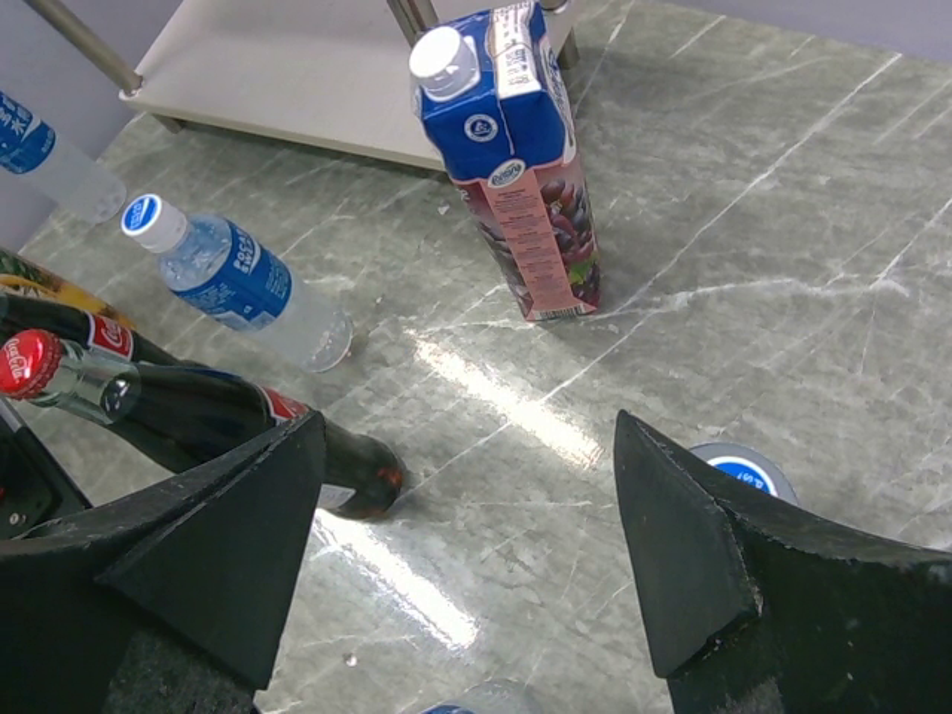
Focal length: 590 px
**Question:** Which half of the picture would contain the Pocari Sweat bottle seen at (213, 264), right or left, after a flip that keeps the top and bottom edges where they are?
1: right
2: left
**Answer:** 1

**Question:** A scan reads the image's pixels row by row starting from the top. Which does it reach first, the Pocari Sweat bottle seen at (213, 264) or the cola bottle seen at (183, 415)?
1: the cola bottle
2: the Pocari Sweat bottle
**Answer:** 2

